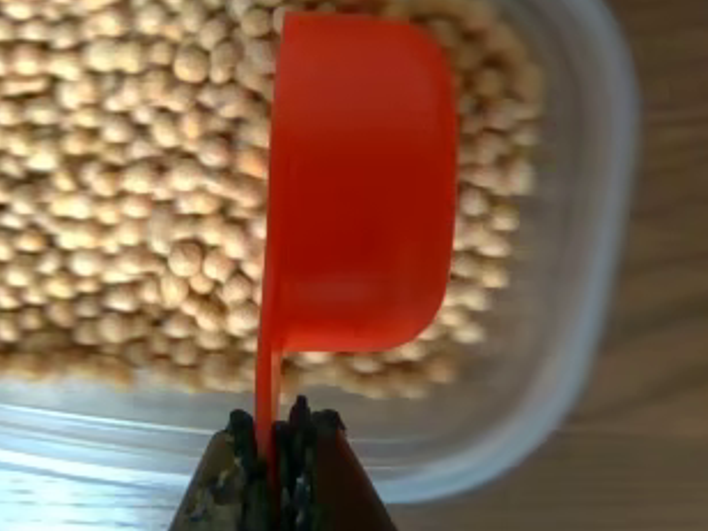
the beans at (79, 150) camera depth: 0.15 m
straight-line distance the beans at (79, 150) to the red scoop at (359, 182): 0.08 m
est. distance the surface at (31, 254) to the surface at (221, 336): 0.05 m
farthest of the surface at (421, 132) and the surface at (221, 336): the surface at (221, 336)
